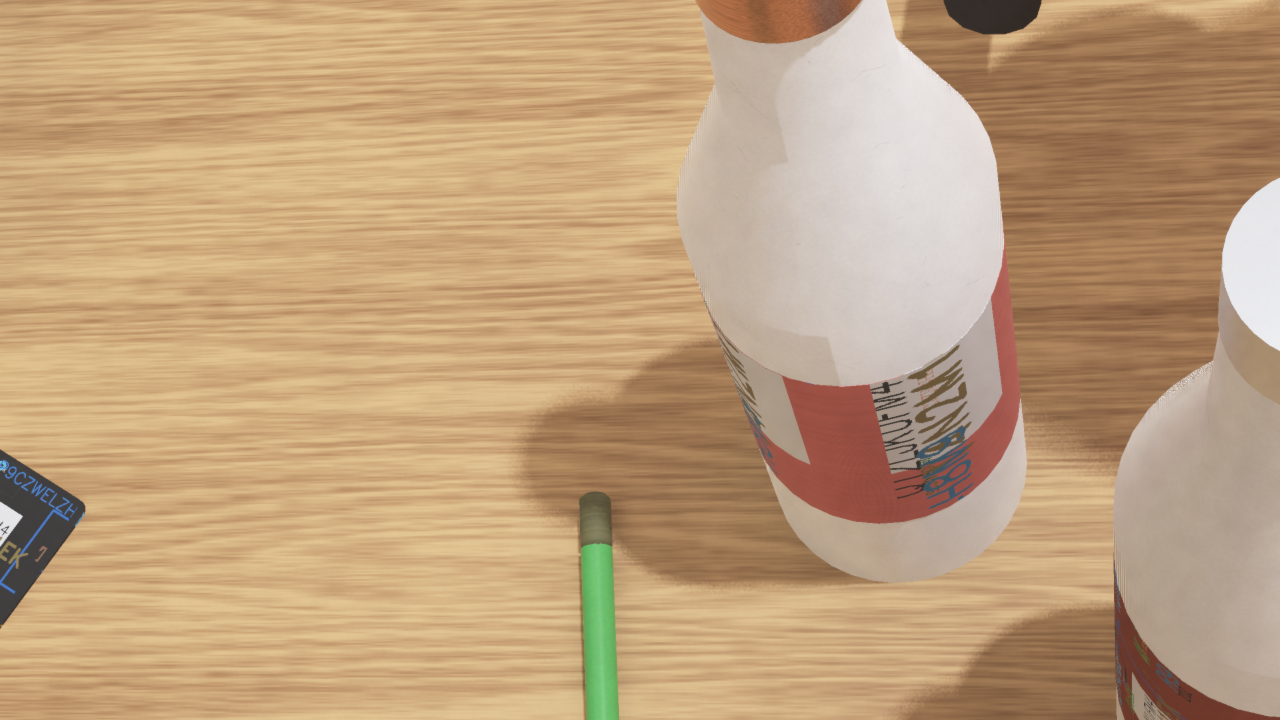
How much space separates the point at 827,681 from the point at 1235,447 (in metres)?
0.208

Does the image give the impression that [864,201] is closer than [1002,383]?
Yes

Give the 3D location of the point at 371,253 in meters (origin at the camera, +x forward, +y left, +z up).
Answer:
(0.618, 0.069, 0.028)

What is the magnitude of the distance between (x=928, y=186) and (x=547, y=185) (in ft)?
0.702

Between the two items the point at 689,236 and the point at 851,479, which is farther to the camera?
the point at 851,479

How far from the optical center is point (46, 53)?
2.178ft

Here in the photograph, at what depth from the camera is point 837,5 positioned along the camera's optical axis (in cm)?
36.5

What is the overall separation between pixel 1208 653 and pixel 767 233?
10.3 cm

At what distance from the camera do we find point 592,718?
0.548 m

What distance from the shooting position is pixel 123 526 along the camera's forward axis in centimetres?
59.9

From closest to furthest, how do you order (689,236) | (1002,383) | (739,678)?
(689,236)
(1002,383)
(739,678)

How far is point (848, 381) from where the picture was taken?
1.478 ft

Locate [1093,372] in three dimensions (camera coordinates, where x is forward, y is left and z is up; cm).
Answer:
(56.8, -10.8, -0.3)

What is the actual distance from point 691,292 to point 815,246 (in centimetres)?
18.1

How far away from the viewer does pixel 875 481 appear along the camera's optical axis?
497 millimetres

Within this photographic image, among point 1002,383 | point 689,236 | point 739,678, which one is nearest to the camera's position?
point 689,236

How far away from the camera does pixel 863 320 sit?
42.9 cm

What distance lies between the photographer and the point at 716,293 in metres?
0.440

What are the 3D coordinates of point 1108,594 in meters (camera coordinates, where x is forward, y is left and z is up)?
(0.545, -0.107, -0.054)

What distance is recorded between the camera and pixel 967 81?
0.606 meters

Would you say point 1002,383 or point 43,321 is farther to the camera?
point 43,321

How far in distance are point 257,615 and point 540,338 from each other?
0.098 m

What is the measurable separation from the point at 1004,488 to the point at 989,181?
12.0 cm
